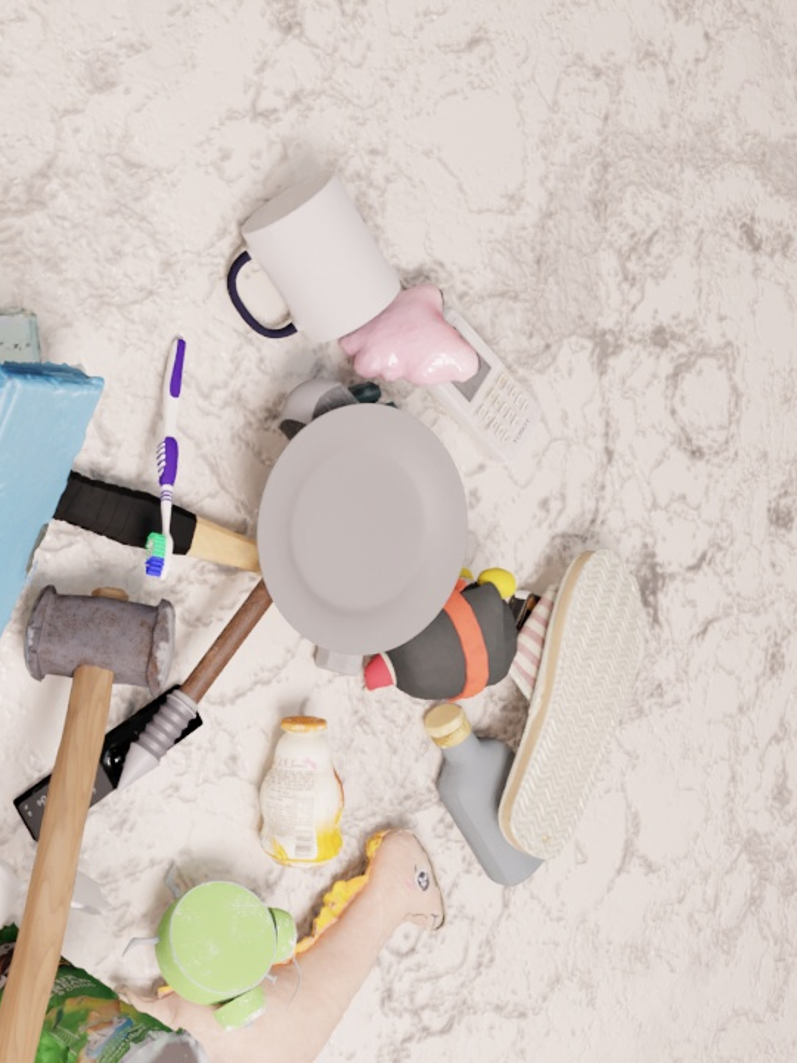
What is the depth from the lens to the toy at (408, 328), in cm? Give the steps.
Edge pixels: (341, 350), (440, 292)
Actual span parallel to the image plane ≈ 8.8 cm
Apparent span = √((440 - 341)² + (350 - 292)²) = 115 px
Focal length ≈ 1350 px
Distance from the camera = focal length · actual span / apparent span = 1350 · 8.8 / 115 = 103.3 cm
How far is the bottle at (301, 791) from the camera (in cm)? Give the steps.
Edge pixels: (300, 715), (300, 867)
Actual span parallel to the image plane ≈ 11.4 cm
Apparent span = 867 - 715 = 152 px
Distance from the camera = focal length · actual span / apparent span = 1350 · 11.4 / 152 = 101.2 cm
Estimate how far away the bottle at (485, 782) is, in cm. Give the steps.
Edge pixels: (454, 703), (505, 886)
Actual span parallel to the image plane ≈ 15.7 cm
Apparent span = √((505 - 454)² + (886 - 703)²) = 190 px
Distance from the camera = focal length · actual span / apparent span = 1350 · 15.7 / 190 = 111.6 cm
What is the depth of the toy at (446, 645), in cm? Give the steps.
Edge pixels: (370, 690), (506, 570)
Actual span parallel to the image plane ≈ 14.1 cm
Apparent span = √((506 - 370)² + (690 - 570)²) = 181 px
Distance from the camera = focal length · actual span / apparent span = 1350 · 14.1 / 181 = 105.2 cm
